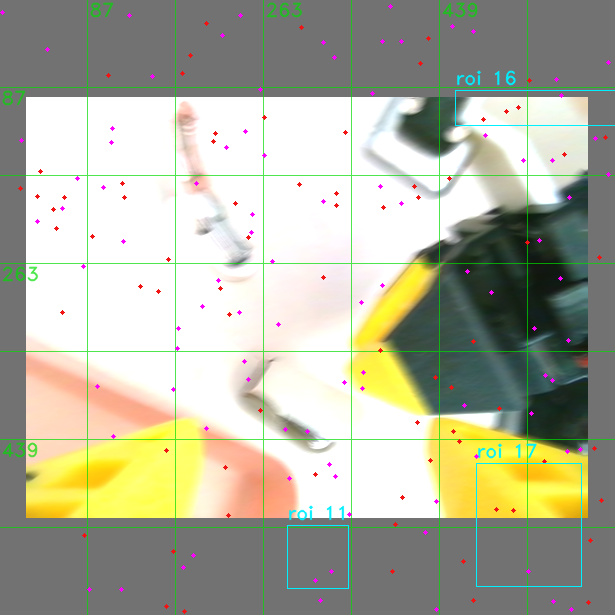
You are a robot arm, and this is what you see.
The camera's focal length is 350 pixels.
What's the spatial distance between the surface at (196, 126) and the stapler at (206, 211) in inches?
They're about 1.9 inches apart.
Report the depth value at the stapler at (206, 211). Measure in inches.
Approximately 8.6 inches.
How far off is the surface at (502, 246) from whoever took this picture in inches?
Around 4.7 inches.
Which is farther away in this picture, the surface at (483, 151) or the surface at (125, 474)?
Probably the surface at (483, 151).
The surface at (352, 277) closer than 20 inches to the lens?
Yep
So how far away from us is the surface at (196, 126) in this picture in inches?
7.8 inches or so.
